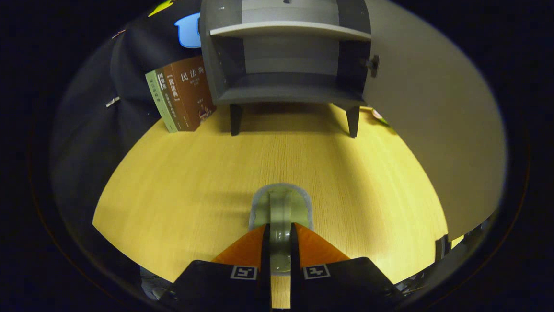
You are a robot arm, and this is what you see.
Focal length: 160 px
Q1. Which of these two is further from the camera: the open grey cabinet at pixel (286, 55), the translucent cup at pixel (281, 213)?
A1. The open grey cabinet

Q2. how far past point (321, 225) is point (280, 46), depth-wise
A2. ~0.221 metres

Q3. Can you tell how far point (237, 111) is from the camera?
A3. ~0.396 metres

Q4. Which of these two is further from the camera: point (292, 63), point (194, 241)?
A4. Point (292, 63)

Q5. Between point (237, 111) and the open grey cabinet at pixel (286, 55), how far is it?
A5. ~0.341 metres

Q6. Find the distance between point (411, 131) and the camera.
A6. ~0.157 metres

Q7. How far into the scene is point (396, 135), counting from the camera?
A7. ~0.387 metres

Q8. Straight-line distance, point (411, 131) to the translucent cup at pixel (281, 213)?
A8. ~0.213 metres

